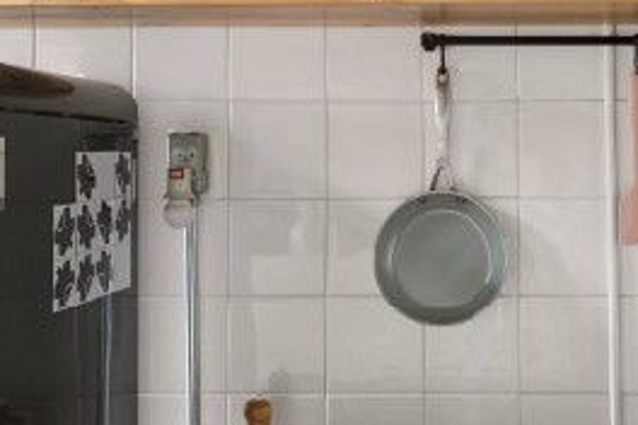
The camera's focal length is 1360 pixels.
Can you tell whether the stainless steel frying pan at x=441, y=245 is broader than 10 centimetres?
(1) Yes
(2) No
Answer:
1
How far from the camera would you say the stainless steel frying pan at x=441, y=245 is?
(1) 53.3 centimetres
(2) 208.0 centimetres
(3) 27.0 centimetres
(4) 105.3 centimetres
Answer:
2
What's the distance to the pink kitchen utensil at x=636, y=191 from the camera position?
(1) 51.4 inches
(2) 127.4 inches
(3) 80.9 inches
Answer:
3
